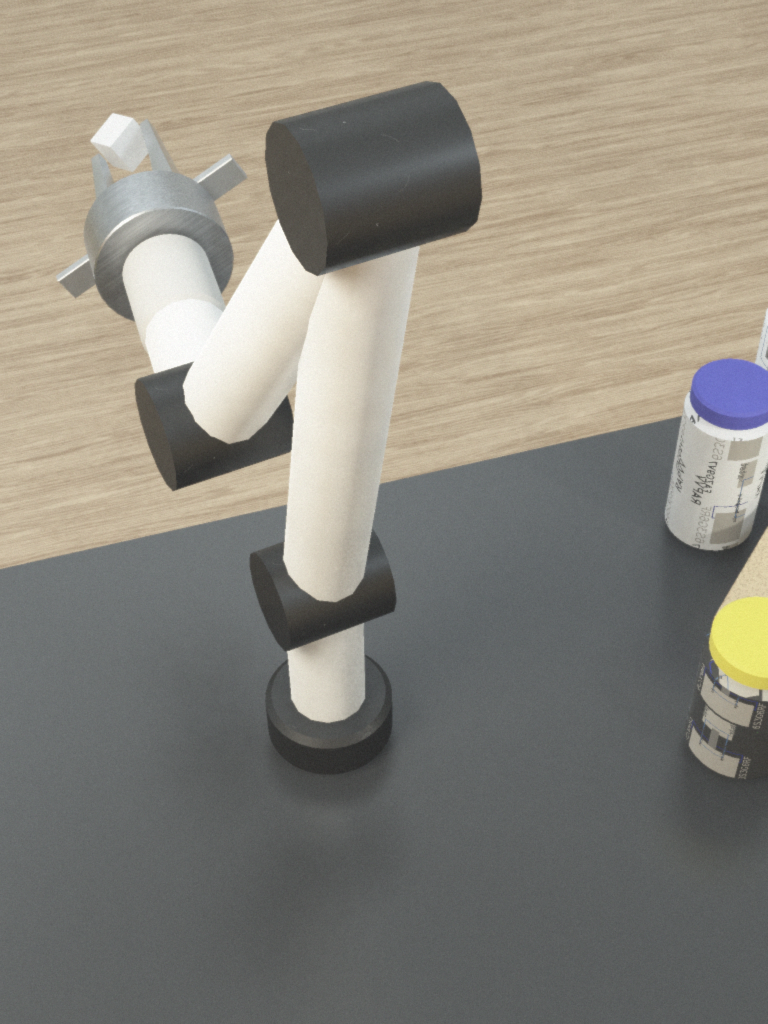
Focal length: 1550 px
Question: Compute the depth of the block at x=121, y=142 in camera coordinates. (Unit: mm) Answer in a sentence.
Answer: That's 953mm.

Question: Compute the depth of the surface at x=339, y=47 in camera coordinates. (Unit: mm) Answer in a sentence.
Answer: That's 2874mm.

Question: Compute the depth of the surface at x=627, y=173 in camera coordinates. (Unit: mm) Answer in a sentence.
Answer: That's 2589mm.

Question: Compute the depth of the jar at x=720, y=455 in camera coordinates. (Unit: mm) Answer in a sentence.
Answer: That's 989mm.

